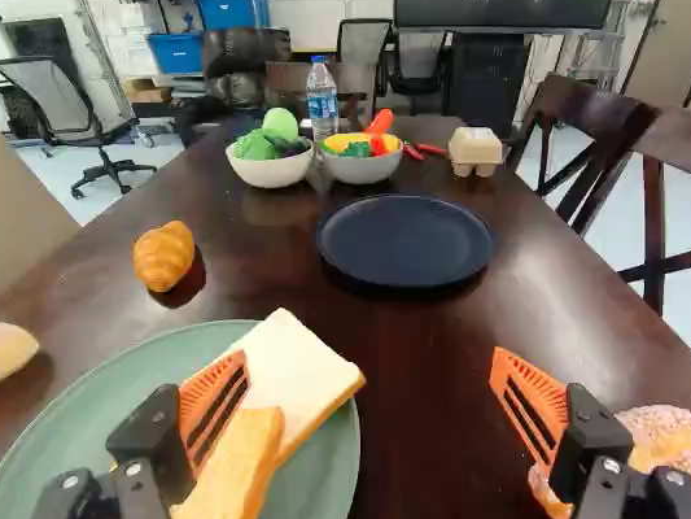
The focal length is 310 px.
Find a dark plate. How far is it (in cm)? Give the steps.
Location: (406, 243)
Opposite edges: (316, 242), (493, 248)
Size in pixels = sqrt((493 - 316)^2 + (248 - 242)^2) = 177 px
Real size ≈ 24.1 cm
Distance = focal length * real size / size in pixels = 310 * 24.1 / 177 = 42.2 cm
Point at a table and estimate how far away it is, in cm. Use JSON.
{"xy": [554, 284], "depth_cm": 37.5}
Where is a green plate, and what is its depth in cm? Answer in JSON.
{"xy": [99, 393], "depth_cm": 25.2}
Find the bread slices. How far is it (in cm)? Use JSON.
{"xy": [300, 369], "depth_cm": 24.4}
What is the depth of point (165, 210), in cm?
54.6
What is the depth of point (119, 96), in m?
3.266
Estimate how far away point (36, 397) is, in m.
0.264
